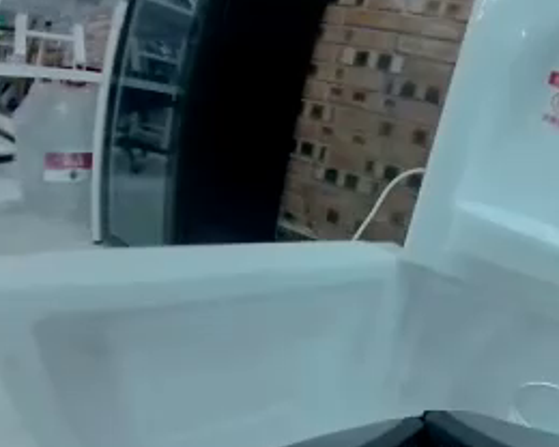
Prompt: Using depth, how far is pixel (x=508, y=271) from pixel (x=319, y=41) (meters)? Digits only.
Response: 0.925

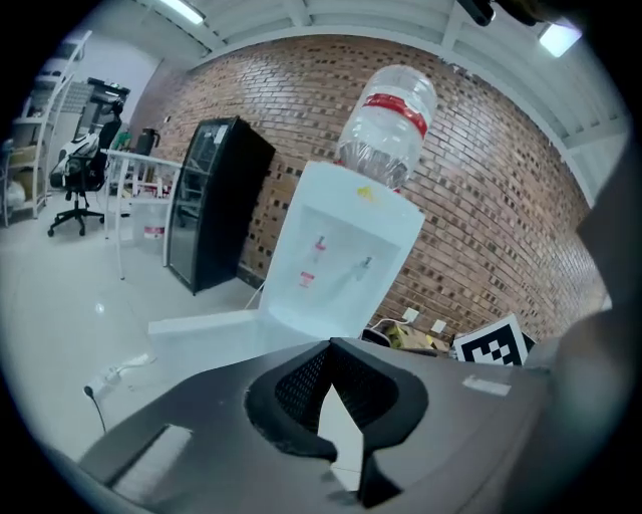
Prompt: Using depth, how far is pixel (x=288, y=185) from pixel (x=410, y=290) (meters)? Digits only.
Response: 1.016

